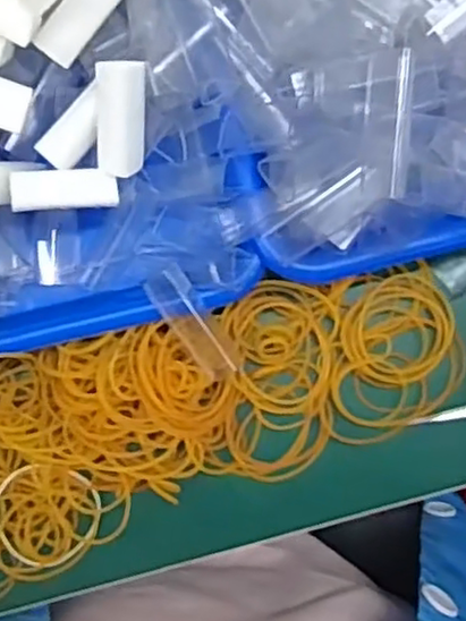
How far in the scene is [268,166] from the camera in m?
0.34

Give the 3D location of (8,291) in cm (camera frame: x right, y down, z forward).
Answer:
(-10.8, -0.9, 35.8)

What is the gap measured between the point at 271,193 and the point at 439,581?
22.6 cm

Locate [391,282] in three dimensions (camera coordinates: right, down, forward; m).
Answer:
(0.075, -0.013, 0.365)

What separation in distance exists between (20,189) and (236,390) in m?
0.13

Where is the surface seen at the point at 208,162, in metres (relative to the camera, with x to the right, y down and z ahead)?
(-0.012, -0.068, 0.351)

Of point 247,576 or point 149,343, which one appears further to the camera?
point 247,576

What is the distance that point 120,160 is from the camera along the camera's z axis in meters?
0.32

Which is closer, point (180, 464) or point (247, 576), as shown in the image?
point (180, 464)

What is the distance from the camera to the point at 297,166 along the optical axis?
341 millimetres

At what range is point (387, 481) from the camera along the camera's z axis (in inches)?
15.04

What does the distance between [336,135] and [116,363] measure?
0.459 feet

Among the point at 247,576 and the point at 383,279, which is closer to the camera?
the point at 383,279

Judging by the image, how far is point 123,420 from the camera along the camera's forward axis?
0.34 meters

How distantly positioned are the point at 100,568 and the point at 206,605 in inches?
2.35

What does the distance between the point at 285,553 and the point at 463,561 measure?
107 millimetres

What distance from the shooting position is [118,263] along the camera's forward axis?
356 millimetres

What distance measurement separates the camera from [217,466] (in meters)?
0.36

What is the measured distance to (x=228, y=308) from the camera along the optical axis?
35.4 cm

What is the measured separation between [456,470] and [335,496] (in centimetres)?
6.0

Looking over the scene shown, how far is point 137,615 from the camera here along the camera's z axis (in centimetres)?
36.3
